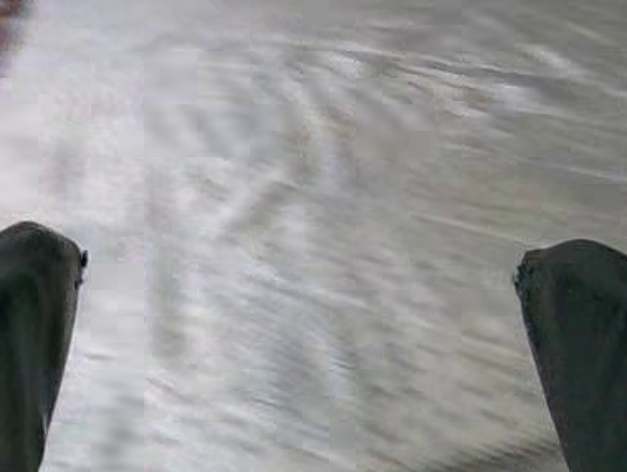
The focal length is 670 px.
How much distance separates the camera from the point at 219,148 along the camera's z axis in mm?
531

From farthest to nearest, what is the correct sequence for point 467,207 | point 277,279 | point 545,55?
point 545,55
point 467,207
point 277,279

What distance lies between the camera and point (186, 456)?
0.287 meters

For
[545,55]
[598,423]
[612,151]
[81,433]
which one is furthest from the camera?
[545,55]

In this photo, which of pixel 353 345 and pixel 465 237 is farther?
pixel 465 237

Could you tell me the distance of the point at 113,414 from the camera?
0.305m

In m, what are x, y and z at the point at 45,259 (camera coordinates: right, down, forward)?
(-0.035, 0.003, 0.086)

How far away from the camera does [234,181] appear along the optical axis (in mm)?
487

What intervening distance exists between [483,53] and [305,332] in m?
0.449

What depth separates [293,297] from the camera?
37.7 cm

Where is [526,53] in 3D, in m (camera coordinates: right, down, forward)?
(0.211, -0.182, 0.691)

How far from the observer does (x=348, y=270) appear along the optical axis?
1.301 ft

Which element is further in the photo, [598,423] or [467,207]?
[467,207]

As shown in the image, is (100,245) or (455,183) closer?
(100,245)

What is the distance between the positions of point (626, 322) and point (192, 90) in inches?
23.46

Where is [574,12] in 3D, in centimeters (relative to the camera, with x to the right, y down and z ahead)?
(30.5, -26.3, 81.6)

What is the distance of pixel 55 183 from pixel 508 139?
34.8 centimetres

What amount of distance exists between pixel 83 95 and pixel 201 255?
0.309m

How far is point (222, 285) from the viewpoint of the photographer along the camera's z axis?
38.6 centimetres

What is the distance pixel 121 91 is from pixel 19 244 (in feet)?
1.935

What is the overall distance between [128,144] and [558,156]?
1.091ft

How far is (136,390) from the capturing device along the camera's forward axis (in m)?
0.318

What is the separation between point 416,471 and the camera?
0.284 m
